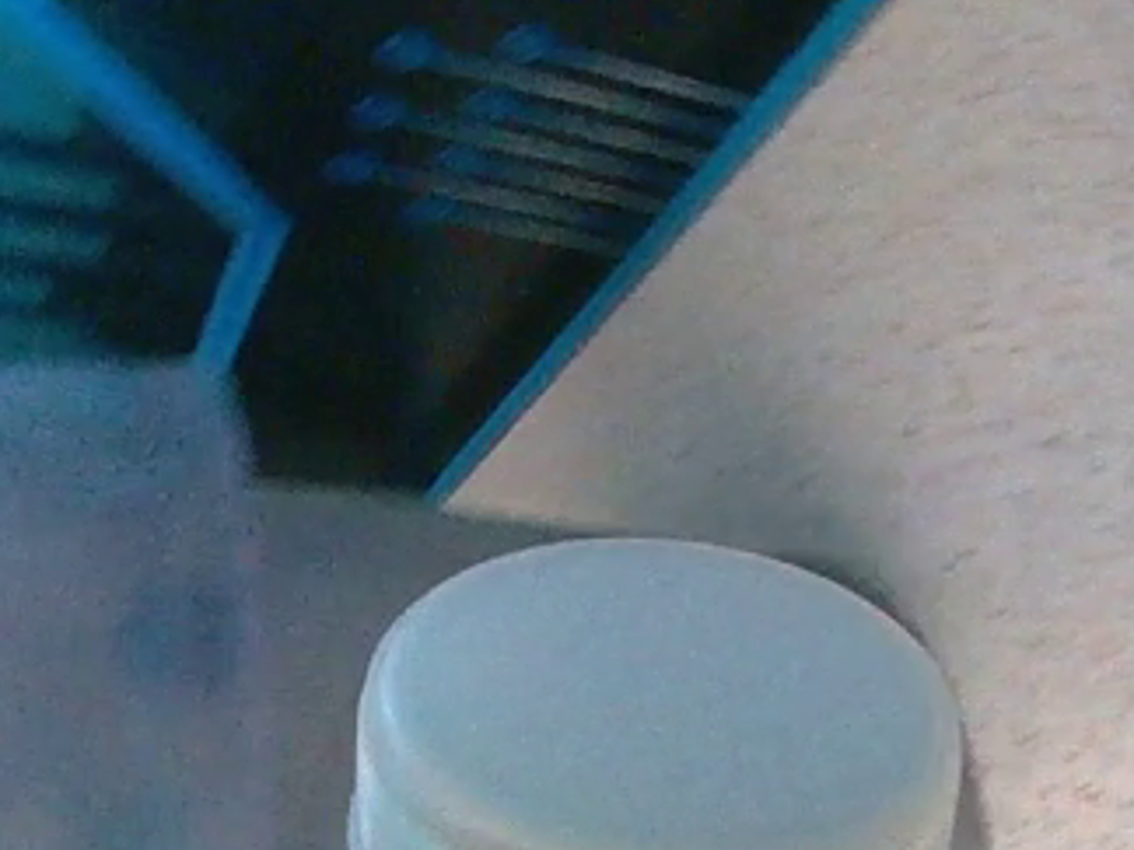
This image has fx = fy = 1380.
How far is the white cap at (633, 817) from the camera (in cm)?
8.2
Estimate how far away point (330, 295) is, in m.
0.647
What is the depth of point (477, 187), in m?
0.576
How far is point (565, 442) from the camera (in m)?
0.656
